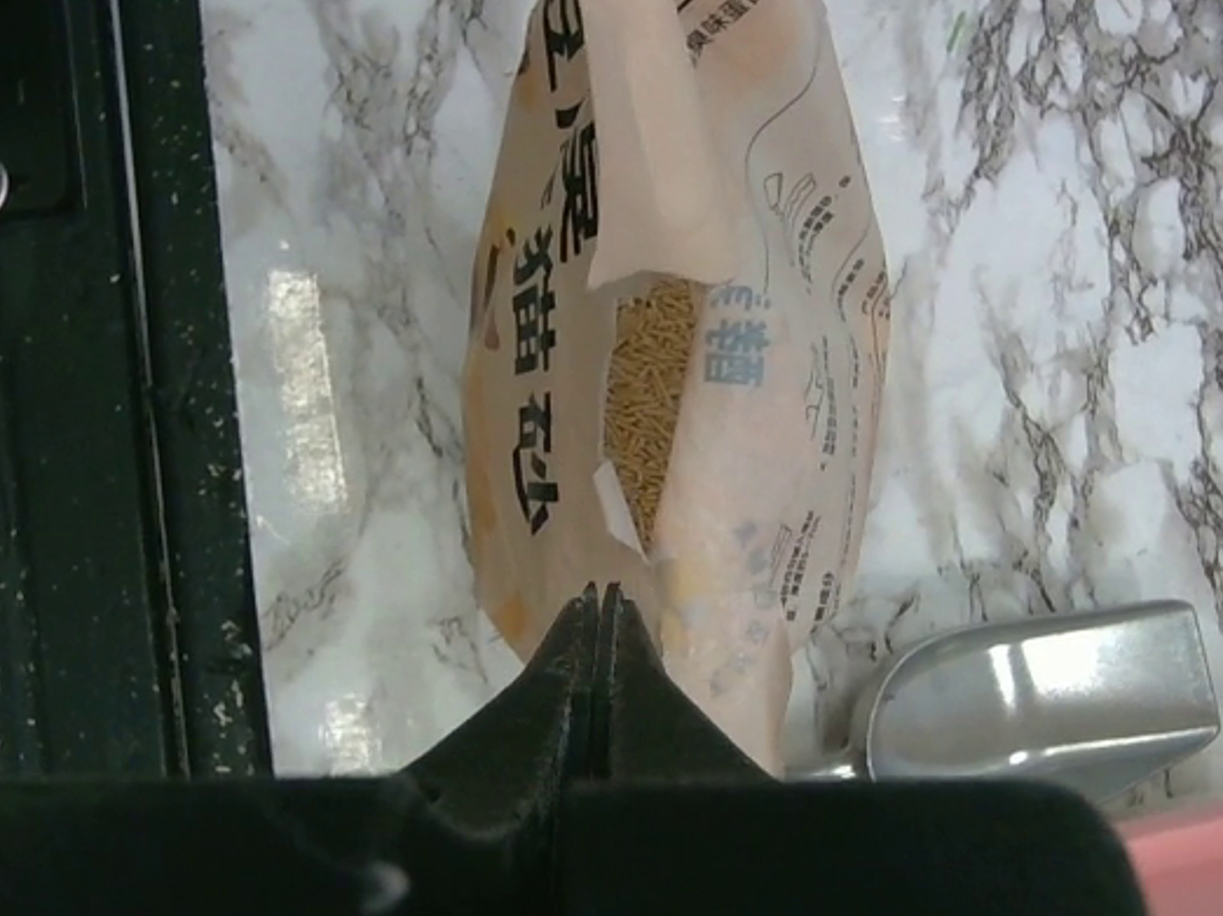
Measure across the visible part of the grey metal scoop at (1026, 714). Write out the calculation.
Physical span ≈ 13.6 cm
Edge pixels: (851, 737), (1211, 690)
Apparent span = √((1211 − 851)² + (737 − 690)²) = 363 px
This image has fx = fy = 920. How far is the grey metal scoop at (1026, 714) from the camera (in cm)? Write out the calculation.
Depth = focal length × physical span ÷ apparent span = 920 × 13.6 ÷ 363 = 34.5 cm
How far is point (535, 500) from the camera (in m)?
0.184
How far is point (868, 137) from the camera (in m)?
0.359
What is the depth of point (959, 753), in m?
0.357
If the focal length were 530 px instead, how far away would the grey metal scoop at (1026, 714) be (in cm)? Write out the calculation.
Depth = focal length × physical span ÷ apparent span = 530 × 13.6 ÷ 363 = 19.9 cm
